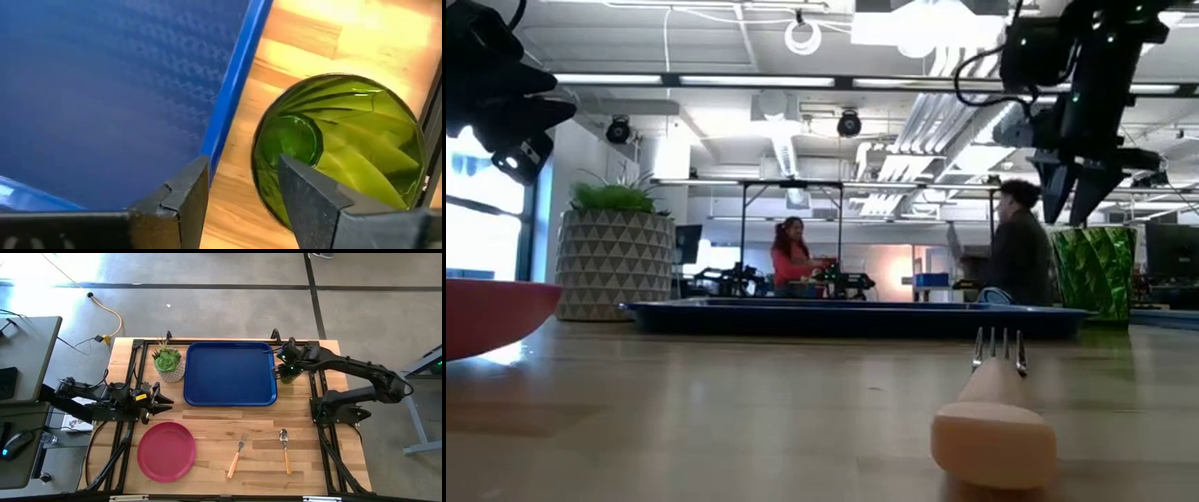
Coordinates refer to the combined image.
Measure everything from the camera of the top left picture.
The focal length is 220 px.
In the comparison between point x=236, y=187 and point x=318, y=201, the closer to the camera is point x=318, y=201.
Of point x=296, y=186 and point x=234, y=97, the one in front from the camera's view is point x=296, y=186.
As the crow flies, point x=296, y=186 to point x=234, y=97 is 13 centimeters.
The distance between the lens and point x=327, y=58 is 23 centimeters.
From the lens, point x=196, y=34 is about 23 centimeters away.
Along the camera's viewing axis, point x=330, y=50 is 23 centimeters out.
